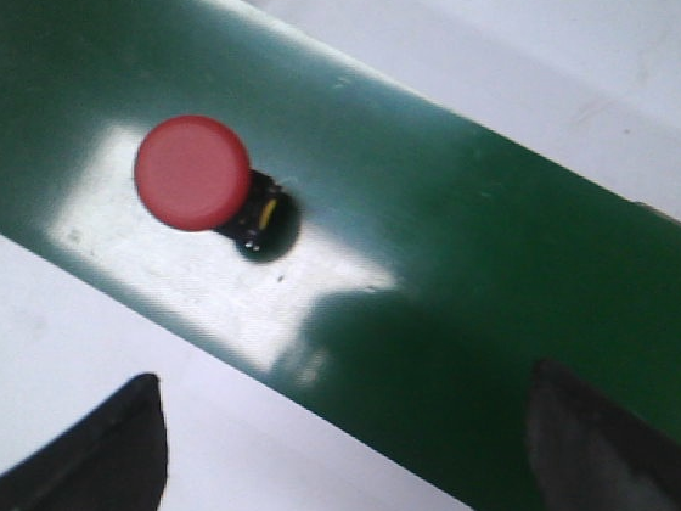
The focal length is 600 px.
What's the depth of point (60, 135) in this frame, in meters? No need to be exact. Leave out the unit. 0.27
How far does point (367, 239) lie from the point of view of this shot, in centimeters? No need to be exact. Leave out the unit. 26
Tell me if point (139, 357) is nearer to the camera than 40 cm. Yes
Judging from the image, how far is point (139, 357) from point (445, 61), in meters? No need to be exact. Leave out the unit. 0.24
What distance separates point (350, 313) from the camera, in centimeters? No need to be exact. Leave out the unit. 26
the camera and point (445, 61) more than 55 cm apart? No
